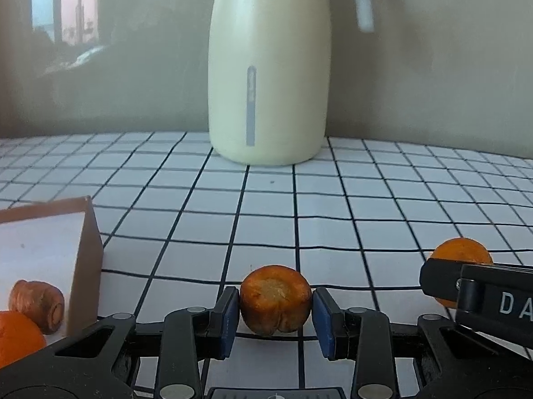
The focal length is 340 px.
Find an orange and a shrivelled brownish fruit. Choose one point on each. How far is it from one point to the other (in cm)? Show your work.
Orange: at (6, 335), depth ≈ 10.9 cm
Shrivelled brownish fruit: at (275, 296), depth ≈ 13.8 cm
Offset in the image plane ≈ 12.3 cm
Depth offset = 13.8 − 10.9 = 2.9 cm
Straight-line distance = √(offset in the image plane² + depth offset²) = √(12.3² + 2.9²) = 12.6 cm
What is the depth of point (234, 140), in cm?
33.2
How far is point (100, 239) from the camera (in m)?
0.211
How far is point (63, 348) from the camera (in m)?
0.070
